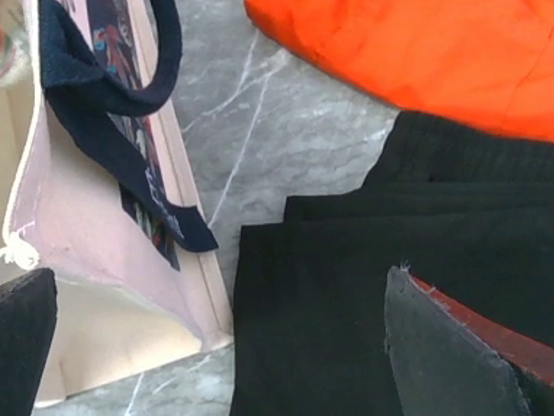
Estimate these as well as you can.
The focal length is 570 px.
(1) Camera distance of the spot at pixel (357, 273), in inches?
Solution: About 14.5 inches
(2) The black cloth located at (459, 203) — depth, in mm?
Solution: About 368 millimetres
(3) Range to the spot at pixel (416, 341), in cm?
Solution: About 12.1 centimetres
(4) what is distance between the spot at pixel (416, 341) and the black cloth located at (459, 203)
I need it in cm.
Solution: About 26.3 centimetres
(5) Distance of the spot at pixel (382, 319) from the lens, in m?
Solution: About 0.359 metres
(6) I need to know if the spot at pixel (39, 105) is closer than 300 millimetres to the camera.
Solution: Yep
